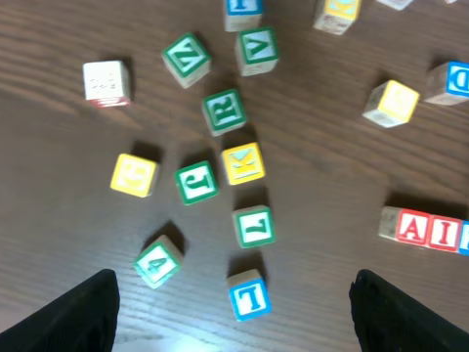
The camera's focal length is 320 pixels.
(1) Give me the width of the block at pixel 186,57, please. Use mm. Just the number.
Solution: 35
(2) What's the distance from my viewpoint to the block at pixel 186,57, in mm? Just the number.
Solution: 266
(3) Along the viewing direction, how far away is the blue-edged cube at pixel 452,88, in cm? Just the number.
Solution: 28.5
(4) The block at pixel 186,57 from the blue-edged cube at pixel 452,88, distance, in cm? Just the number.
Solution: 24.0
